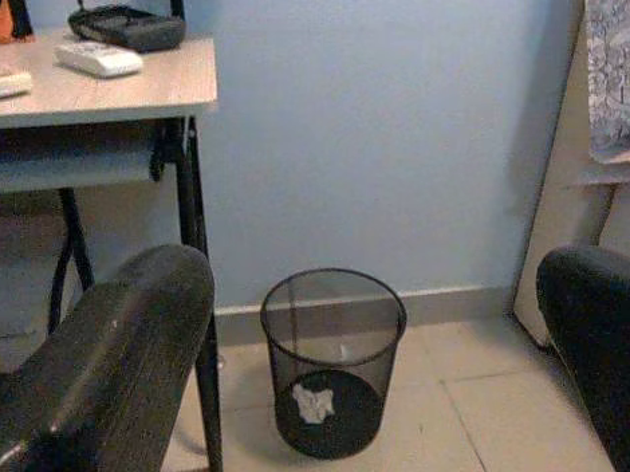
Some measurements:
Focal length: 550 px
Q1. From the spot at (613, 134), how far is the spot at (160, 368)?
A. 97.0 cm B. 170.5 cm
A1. A. 97.0 cm

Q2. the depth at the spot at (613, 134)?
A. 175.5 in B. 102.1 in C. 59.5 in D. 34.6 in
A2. D. 34.6 in

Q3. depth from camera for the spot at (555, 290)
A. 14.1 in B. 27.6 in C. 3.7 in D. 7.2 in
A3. C. 3.7 in

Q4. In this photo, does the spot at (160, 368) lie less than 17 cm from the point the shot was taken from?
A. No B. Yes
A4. B. Yes

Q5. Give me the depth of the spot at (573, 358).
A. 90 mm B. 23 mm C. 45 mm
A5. A. 90 mm

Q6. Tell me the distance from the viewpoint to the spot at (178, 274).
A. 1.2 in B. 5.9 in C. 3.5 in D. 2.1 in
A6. C. 3.5 in

